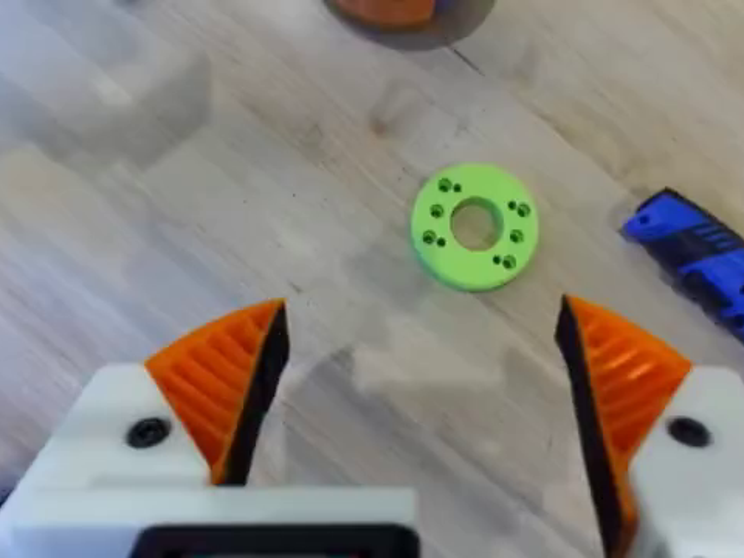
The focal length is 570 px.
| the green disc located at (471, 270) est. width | 9 cm |
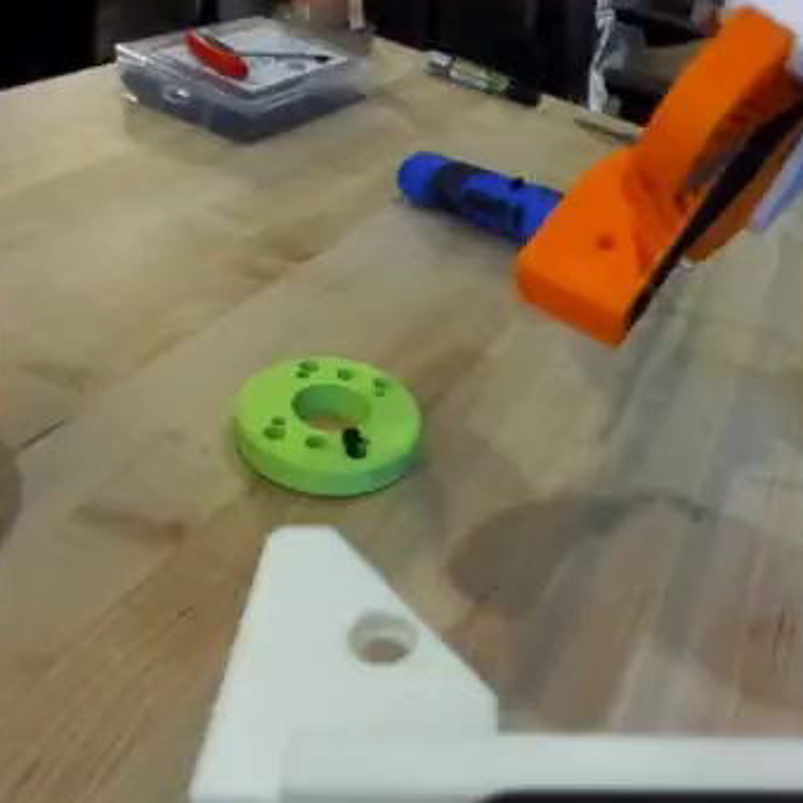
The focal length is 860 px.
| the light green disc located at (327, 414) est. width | 9 cm |
